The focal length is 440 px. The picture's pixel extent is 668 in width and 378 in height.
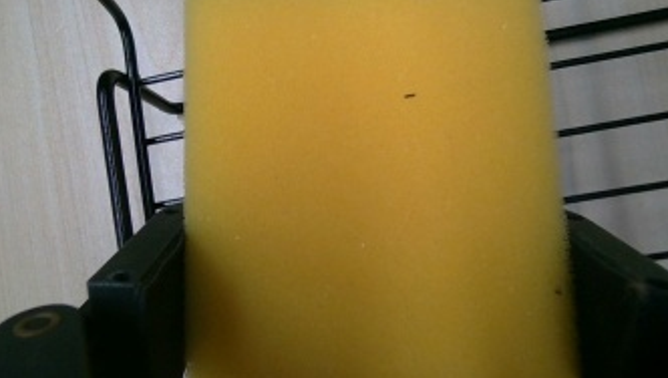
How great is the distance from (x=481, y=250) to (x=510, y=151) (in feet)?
0.052

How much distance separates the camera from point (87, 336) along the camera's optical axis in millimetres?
60

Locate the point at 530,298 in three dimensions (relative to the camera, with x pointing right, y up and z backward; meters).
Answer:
(0.030, -0.017, -0.068)

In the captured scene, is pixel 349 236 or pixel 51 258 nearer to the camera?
pixel 349 236

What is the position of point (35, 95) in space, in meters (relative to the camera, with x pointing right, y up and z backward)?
(-0.112, 0.035, -0.160)

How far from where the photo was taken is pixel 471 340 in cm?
6.7

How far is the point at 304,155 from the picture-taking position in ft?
0.225

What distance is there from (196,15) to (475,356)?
0.231ft

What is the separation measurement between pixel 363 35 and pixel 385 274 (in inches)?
1.50

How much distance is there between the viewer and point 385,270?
2.65 inches

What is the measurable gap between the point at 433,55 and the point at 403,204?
24 millimetres

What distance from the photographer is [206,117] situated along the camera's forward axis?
70 millimetres

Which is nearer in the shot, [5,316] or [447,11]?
[447,11]

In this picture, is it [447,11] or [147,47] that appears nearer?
[447,11]

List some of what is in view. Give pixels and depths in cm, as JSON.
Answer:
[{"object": "sponge", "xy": [369, 214], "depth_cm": 6.8}]

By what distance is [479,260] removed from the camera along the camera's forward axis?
68 mm

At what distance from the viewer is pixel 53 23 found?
0.161 m

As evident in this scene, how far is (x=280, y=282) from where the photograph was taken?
6.7 cm
